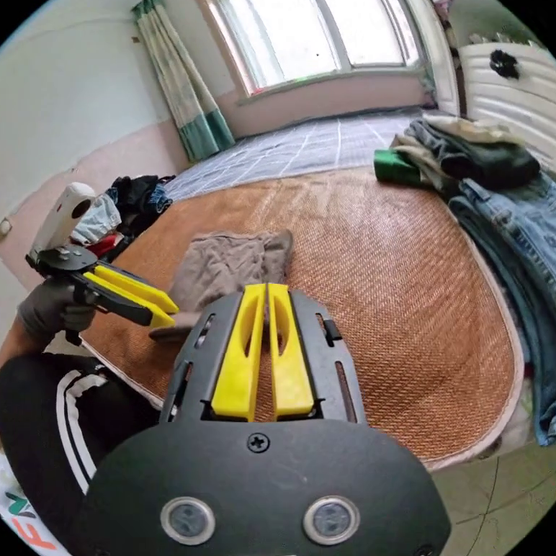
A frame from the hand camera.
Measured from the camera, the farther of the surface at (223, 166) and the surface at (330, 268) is the surface at (223, 166).
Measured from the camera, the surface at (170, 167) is 79.8 in away.
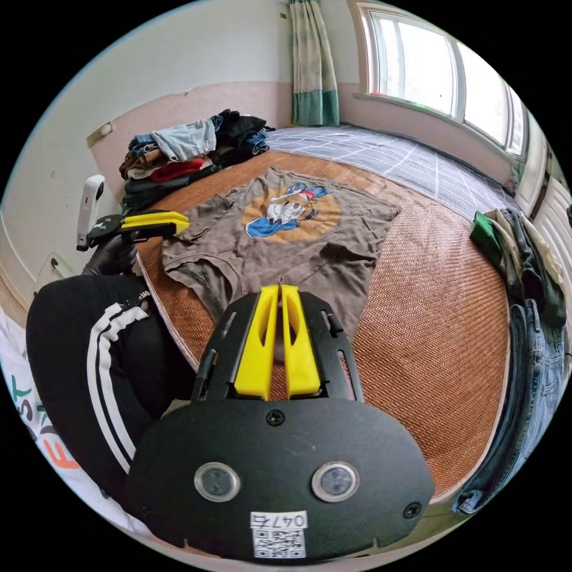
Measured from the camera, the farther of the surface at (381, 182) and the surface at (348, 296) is the surface at (381, 182).
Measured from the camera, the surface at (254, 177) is 20.8 in away.
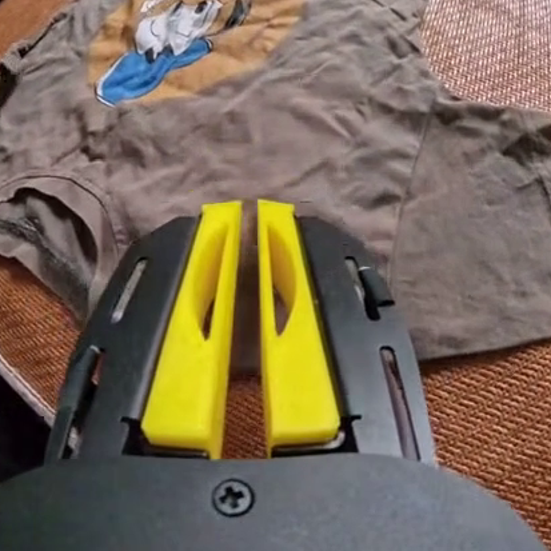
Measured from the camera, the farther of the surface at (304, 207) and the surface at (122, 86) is the surface at (122, 86).
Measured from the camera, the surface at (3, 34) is 16.6 in away.
